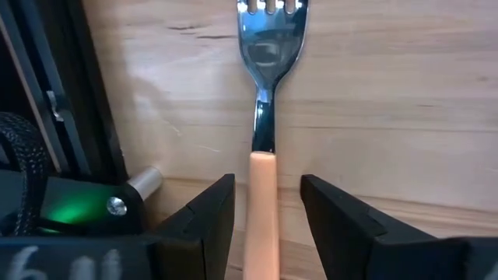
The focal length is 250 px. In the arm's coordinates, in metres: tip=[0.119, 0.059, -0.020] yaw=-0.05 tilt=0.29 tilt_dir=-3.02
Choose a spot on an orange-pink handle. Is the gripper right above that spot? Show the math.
Orange-pink handle: at (261, 264)
Going straight down, the gripper lands at: (274, 186)
Offset right in the image ≈ -0.001 m
Offset up in the image ≈ -0.029 m
Image right, in the arm's axes = (cos(yaw), sin(yaw)) = (cos(-0.05), sin(-0.05)) = (0.999, -0.050)
Image up, in the arm's axes = (-sin(yaw), cos(yaw)) = (0.050, 0.999)
Move = offset right × image right + offset up × image up = -0.001 × (0.999, -0.050) + (-0.029) × (0.050, 0.999) = (-0.002, -0.029) m
New position = tip + move = (0.119, 0.059) + (-0.002, -0.029) = (0.117, 0.030) m
Distance to move = √((-0.002)² + (-0.029)²) = 0.029 m
Lined up (within 0.02 m)? 0.029 ≥ 0.02, so no
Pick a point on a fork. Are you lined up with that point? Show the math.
Fork: at (270, 30)
Going straight down, the gripper lands at: (274, 186)
Offset right in the image ≈ -0.001 m
Offset up in the image ≈ 0.062 m
Image right, in the arm's axes = (cos(yaw), sin(yaw)) = (cos(-0.05), sin(-0.05)) = (0.999, -0.050)
Image up, in the arm's axes = (-sin(yaw), cos(yaw)) = (0.050, 0.999)
Move = offset right × image right + offset up × image up = -0.001 × (0.999, -0.050) + 0.062 × (0.050, 0.999) = (0.002, 0.062) m
New position = tip + move = (0.119, 0.059) + (0.002, 0.062) = (0.121, 0.121) m
Distance to move = √(0.002² + 0.062²) = 0.062 m
Lined up (within 0.02 m)? 0.062 ≥ 0.02, so no
